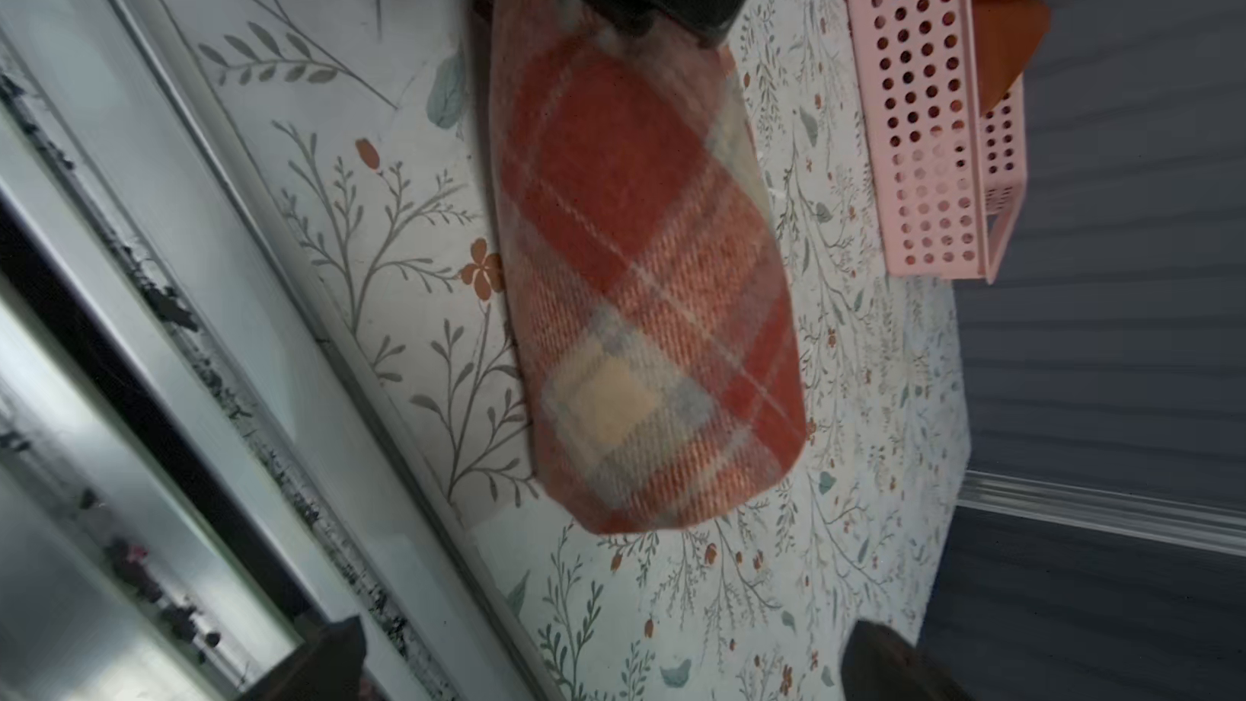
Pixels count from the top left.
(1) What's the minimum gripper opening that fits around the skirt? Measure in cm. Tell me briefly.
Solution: It measures about 8.4 cm.
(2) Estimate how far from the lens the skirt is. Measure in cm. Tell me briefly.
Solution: Roughly 14.3 cm.
